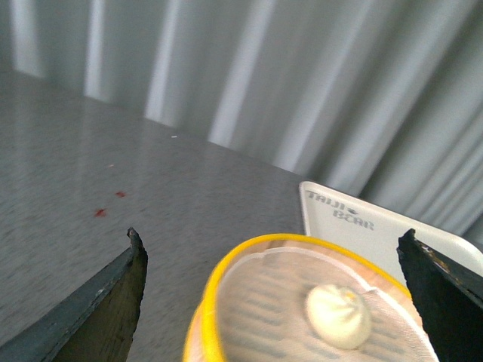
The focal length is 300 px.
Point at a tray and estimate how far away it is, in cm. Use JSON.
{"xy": [393, 226], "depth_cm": 62.5}
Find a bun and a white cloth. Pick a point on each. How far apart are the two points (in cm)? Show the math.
Bun: at (337, 315), depth ≈ 25.2 cm
White cloth: at (256, 302), depth ≈ 27.1 cm
Difference across the image ≈ 6.7 cm
Depth difference = 27.1 - 25.2 = 1.9 cm
Total distance = √(difference across the image² + depth difference²) = √(6.7² + 1.9²) = 7.0 cm
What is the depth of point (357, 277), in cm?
32.6
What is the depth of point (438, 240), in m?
0.648
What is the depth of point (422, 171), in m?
0.629
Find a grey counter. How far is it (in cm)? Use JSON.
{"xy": [90, 173], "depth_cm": 40.6}
